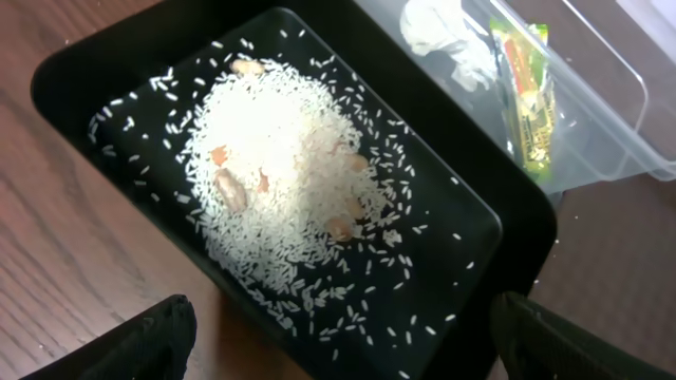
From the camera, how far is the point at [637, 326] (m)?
0.280 m
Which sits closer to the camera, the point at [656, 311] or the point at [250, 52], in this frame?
The point at [250, 52]
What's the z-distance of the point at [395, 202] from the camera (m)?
0.240 m
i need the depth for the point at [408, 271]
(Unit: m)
0.228 m
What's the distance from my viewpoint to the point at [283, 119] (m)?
0.229 m
